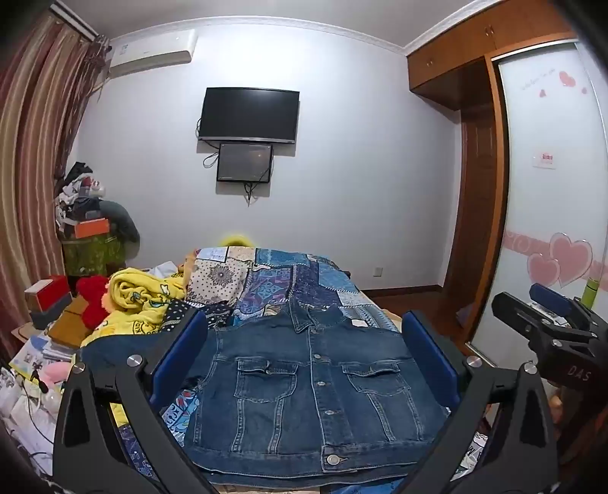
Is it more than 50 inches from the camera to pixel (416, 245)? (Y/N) Y
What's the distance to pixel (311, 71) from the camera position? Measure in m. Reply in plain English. In camera coordinates, pixel (311, 71) has a depth of 1.504 metres.
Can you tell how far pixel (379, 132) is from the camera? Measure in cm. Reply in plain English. Pixel (379, 132) sits 174.3 centimetres from the camera.
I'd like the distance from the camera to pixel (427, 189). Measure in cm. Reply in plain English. The depth of pixel (427, 189) is 197.0 centimetres.
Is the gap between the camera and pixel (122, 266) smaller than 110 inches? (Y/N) Y
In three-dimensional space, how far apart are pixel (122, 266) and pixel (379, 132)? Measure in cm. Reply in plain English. Straight-line distance, pixel (122, 266) to pixel (379, 132): 241.0 centimetres.
